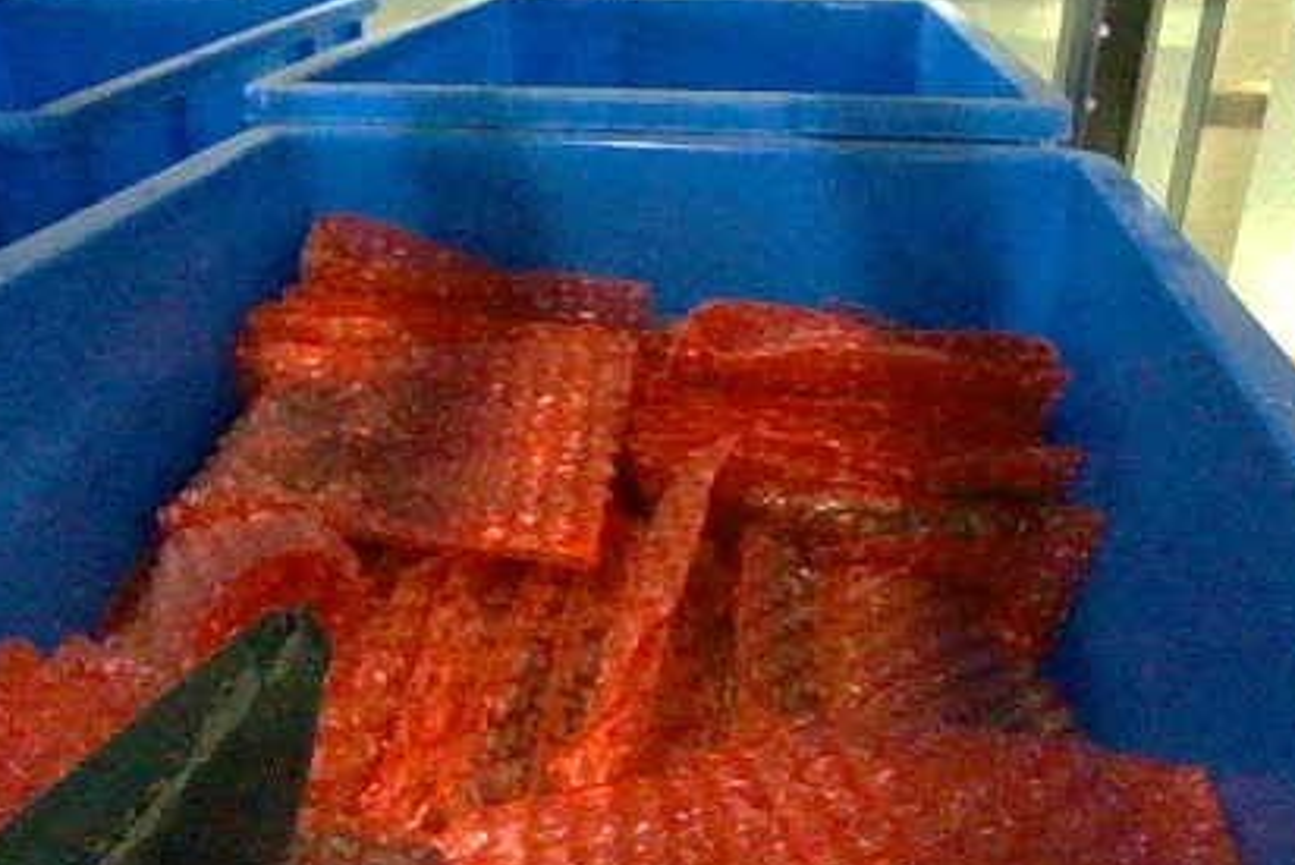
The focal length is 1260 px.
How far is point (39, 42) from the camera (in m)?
0.981
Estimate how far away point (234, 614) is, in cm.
31.1
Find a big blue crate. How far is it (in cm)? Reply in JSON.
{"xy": [784, 64], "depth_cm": 94.5}
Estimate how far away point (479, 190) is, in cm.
51.5
